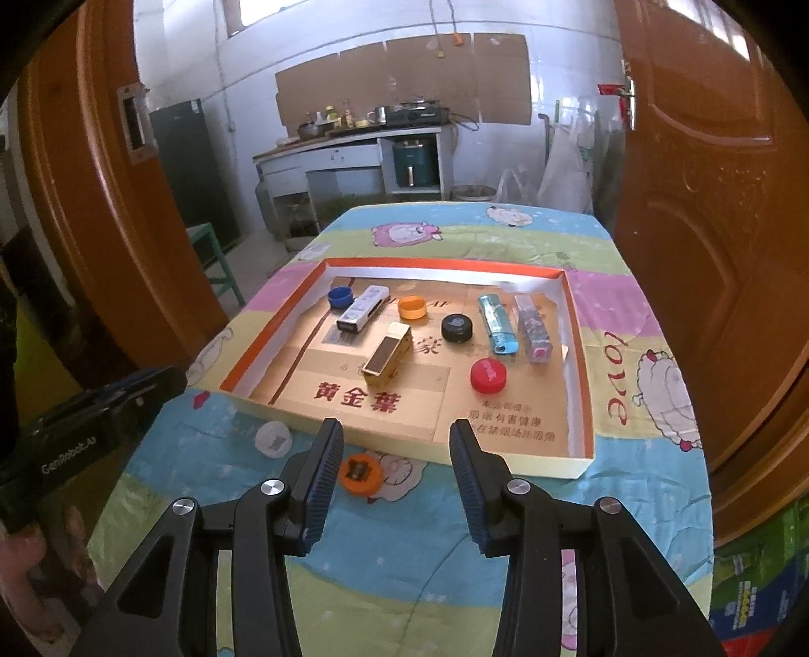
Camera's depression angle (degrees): 40 degrees
